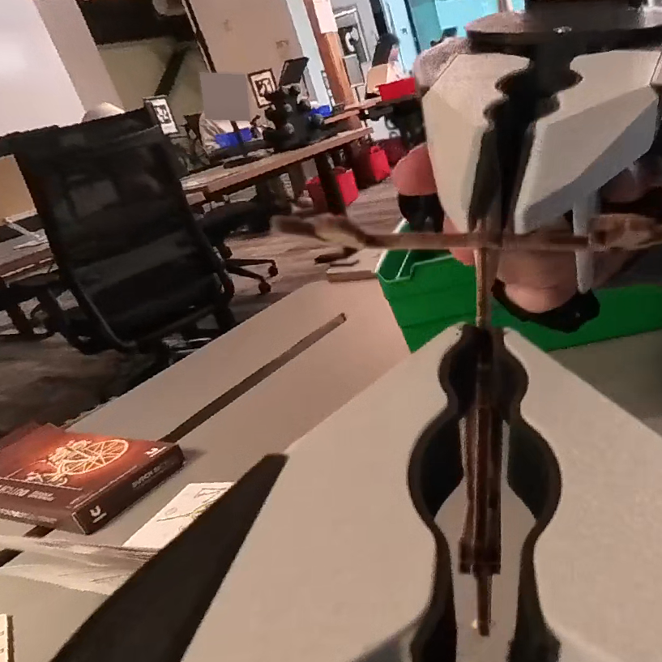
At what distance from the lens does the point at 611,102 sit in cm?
15.3

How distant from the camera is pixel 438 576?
7.4 centimetres

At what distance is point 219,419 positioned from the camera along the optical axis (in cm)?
62.9

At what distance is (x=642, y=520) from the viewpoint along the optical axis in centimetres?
7.5

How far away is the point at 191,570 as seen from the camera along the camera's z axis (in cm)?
8.1

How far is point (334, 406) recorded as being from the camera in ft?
1.888

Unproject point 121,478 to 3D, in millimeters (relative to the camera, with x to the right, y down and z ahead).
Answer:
(-148, 116, 532)

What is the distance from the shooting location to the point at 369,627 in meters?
0.069

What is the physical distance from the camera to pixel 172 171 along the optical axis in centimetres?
238.2

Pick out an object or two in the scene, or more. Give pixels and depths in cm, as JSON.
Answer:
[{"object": "wooden wheel", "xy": [480, 506], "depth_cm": 12.8}]

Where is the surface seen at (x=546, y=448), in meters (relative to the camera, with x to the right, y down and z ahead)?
(0.032, 0.018, 0.092)
